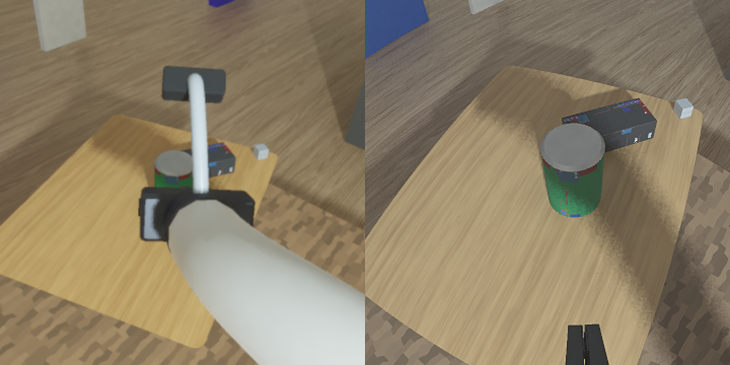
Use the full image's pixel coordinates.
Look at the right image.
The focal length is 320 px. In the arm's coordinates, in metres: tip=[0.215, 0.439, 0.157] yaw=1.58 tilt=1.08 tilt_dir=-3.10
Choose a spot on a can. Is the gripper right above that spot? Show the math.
Can: pixel (573, 168)
Going straight down, the gripper lands at: (582, 362)
Error right in the picture: about -0.001 m
Error up in the picture: about 0.190 m
Picture right, in the arm's axes = (cos(yaw), sin(yaw)) = (cos(1.58), sin(1.58)) = (-0.009, 1.000)
Picture up, in the arm's axes = (-sin(yaw), cos(yaw)) = (-1.000, -0.009)
Move = error right * picture right + error up * picture up = -0.001 * (-0.009, 1.000) + 0.190 * (-1.000, -0.009) = (-0.190, -0.003) m
Goal = tip + move = (0.215, 0.439) + (-0.190, -0.003) = (0.025, 0.436) m
Distance to move = sqrt((-0.190)^2 + (-0.003)^2) = 0.190 m
Lined up (within 0.02 m)? 0.190 >= 0.02, so no
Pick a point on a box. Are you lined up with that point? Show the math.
Box: pixel (618, 123)
Going straight down, the gripper lands at: (582, 362)
Error right in the picture: about 0.072 m
Error up in the picture: about 0.326 m
Picture right, in the arm's axes = (cos(yaw), sin(yaw)) = (cos(1.58), sin(1.58)) = (-0.009, 1.000)
Picture up, in the arm's axes = (-sin(yaw), cos(yaw)) = (-1.000, -0.009)
Move = error right * picture right + error up * picture up = 0.072 * (-0.009, 1.000) + 0.326 * (-1.000, -0.009) = (-0.327, 0.069) m
Goal = tip + move = (0.215, 0.439) + (-0.327, 0.069) = (-0.112, 0.508) m
Distance to move = sqrt((-0.327)^2 + 0.069^2) = 0.334 m
Lined up (within 0.02 m)? 0.334 >= 0.02, so no
